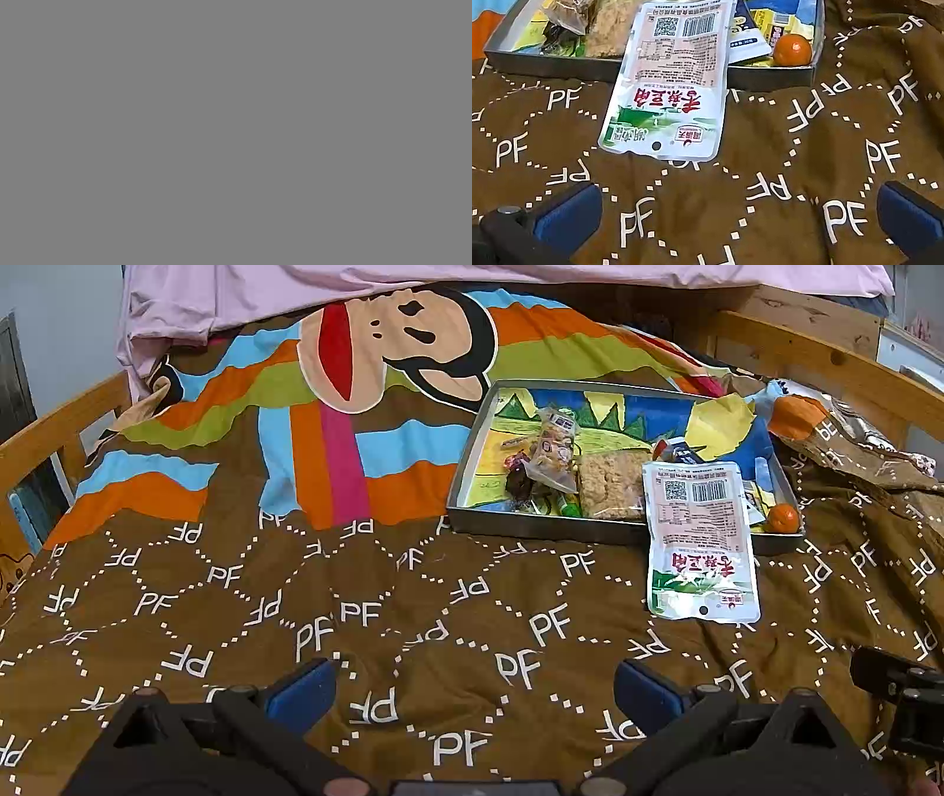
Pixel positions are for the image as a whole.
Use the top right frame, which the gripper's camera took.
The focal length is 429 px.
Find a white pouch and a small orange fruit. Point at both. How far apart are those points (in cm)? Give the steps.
White pouch: pixel (672, 77), depth: about 34.9 cm
Small orange fruit: pixel (793, 50), depth: about 35.4 cm
Difference across the image: about 10.3 cm
Depth difference = 35.4 - 34.9 = 0.5 cm
Distance = sqrt(difference across the image^2 + depth difference^2) = sqrt(10.3^2 + 0.5^2) = 10.3 cm
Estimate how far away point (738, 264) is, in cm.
22.4
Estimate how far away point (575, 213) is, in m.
0.106
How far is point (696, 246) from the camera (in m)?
0.232
